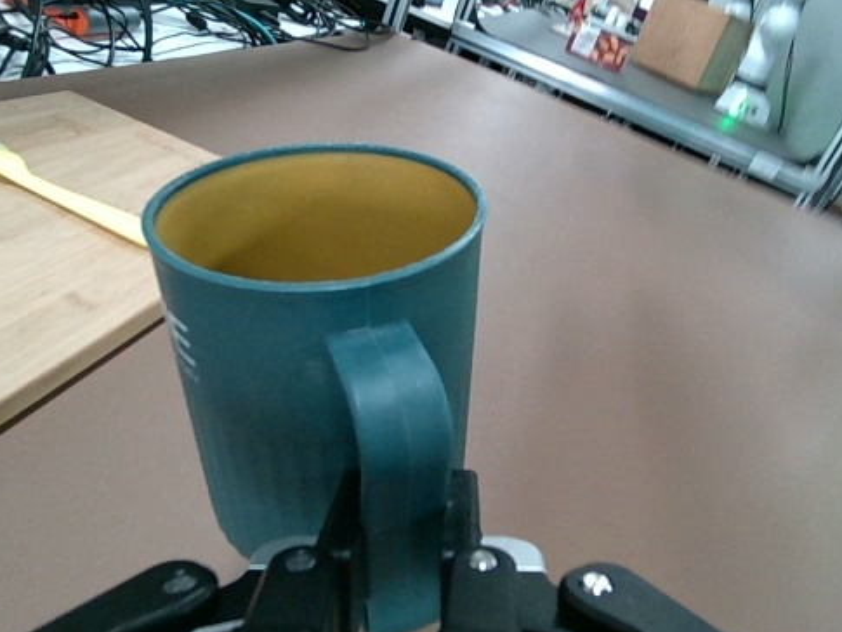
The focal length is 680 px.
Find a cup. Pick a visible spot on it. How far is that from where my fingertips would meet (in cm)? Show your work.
Where the fingertips would meet: pixel (407, 510), depth ≈ 16.4 cm
Cup: pixel (318, 264), depth ≈ 19.2 cm
Forward = object depth - fingertip depth = 19.2 - 16.4 = 2.8 cm
Right of the fingertips ≈ -2.7 cm
Down from the fingertips ≈ -6.0 cm
Distance = √(forward² + right² + down²) = √(2.8² + (-2.7)² + (-6.0)²) = 7.2 cm
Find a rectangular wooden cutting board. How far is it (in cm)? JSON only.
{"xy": [14, 292], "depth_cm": 33.5}
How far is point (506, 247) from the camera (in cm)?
65.7
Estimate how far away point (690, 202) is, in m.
1.106
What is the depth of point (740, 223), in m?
1.105
